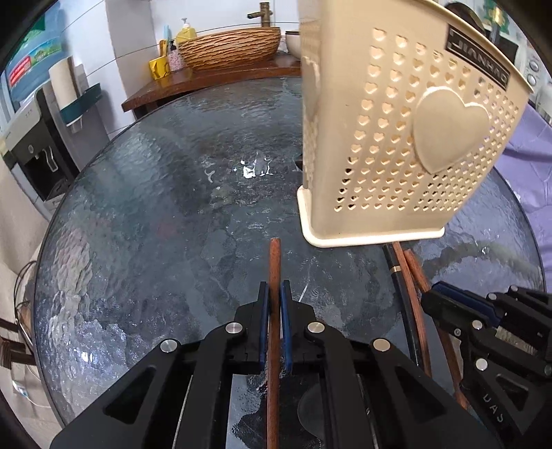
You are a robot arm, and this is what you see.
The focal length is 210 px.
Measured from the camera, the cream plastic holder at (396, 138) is 75 millimeters away.
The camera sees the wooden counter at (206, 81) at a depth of 519 millimeters.
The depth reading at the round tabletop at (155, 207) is 182 millimeters.
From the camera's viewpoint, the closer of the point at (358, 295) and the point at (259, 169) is the point at (358, 295).
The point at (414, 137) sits 72 millimeters from the camera.
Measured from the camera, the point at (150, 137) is 273 millimeters away.
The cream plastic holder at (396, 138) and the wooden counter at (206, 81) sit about 678 millimeters from each other.
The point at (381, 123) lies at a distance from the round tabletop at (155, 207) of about 197 millimeters.
